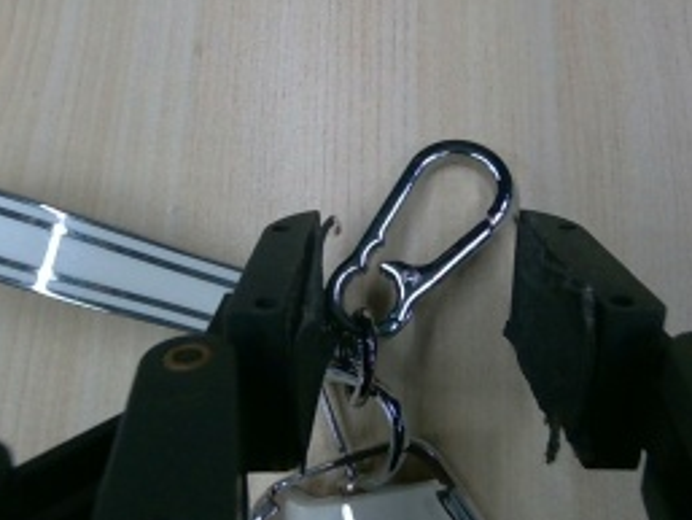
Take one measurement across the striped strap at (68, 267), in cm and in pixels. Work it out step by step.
Real size ≈ 1.5 cm
Opposite edges: (60, 297), (83, 219)
Apparent size = √((83 − 60)² + (297 − 219)²) = 81 px
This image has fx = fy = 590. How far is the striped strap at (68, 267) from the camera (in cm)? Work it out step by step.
Depth = focal length × real size / apparent size = 590 × 1.5 / 81 = 10.9 cm
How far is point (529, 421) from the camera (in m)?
0.111
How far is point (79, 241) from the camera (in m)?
0.111
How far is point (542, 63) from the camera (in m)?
0.125
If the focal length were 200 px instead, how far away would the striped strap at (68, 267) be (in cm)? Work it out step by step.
Depth = focal length × real size / apparent size = 200 × 1.5 / 81 = 3.7 cm
